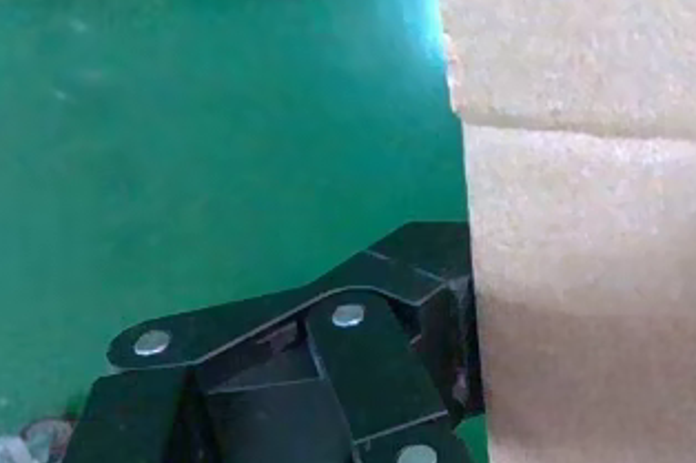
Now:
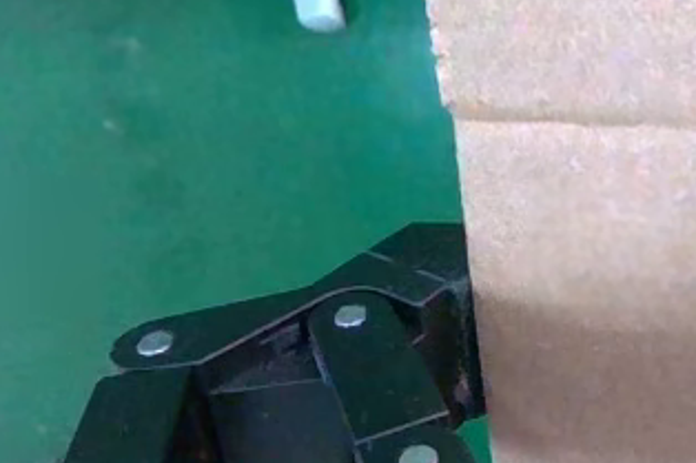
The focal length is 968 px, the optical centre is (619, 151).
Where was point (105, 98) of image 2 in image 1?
[55, 69]
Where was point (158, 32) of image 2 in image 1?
[107, 0]
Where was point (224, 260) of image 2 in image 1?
[184, 227]
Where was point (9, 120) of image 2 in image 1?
out of view
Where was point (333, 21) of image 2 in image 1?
out of view
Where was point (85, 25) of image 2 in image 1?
out of view
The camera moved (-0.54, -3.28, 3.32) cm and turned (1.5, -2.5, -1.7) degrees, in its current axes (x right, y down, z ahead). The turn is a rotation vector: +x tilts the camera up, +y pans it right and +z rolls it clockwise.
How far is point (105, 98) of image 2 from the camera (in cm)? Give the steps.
In image 1: (55, 69)
Lens distortion: small
With the camera's turn undone = (55, 69) rotated by (-1.5, 2.5, 1.7) degrees = (113, 80)
Disparity in y = 80 - 98 = -18 px
Pixels from centre = 80 - 151 = -71 px
Depth = (focal length * move down - pixels from centre * move ahead) / disparity = (968 * (-3.28) - (-71) * 3.32) / (-18) = (-3175.04 - (-235.72)) / (-18) = -2939.32 / (-18) = 163.3 cm
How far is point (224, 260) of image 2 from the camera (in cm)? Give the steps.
In image 1: (184, 227)
Lens distortion: small
With the camera's turn undone = (184, 227) rotated by (-1.5, 2.5, 1.7) degrees = (231, 239)
Disparity in y = 239 - 260 = -21 px
Pixels from centre = 239 - 151 = 88 px
Depth = (focal length * move down - pixels from centre * move ahead) / disparity = (968 * (-3.28) - 88 * 3.32) / (-21) = (-3175.04 - 292.16) / (-21) = -3467.2 / (-21) = 165.1 cm
